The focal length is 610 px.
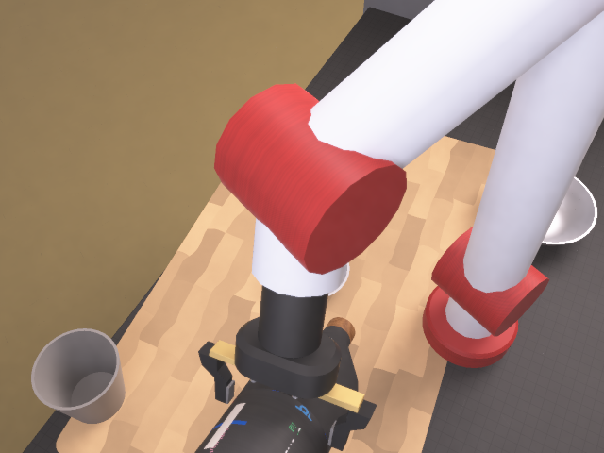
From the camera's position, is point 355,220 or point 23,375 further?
point 23,375

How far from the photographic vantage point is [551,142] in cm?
42.6

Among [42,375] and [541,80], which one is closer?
[541,80]

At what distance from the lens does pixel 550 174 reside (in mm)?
454

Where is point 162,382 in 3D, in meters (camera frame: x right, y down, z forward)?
(-0.165, 0.185, 0.718)

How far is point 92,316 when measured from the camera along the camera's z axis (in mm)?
1727

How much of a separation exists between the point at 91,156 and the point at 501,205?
6.018 ft

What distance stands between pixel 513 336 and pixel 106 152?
1.714m

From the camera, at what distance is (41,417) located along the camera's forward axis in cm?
155.6

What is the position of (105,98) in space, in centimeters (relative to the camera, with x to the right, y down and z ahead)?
(-73.5, -47.7, 226.5)

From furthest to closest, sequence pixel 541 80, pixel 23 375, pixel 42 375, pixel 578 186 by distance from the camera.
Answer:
1. pixel 23 375
2. pixel 578 186
3. pixel 42 375
4. pixel 541 80

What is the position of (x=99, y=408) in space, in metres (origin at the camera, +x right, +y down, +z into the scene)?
(-0.215, 0.193, 0.644)

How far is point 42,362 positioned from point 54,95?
6.102ft

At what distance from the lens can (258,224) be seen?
1.281 feet

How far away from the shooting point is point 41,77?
2.335 m

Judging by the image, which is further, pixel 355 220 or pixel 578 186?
pixel 578 186

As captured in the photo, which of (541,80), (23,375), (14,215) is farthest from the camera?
(14,215)

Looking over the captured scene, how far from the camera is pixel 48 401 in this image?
63.0 cm

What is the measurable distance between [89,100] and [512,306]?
6.586 ft

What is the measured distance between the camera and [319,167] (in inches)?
13.40

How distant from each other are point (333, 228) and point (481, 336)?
1.392ft

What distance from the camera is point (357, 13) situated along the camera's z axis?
8.439ft

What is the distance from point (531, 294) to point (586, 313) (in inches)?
7.50
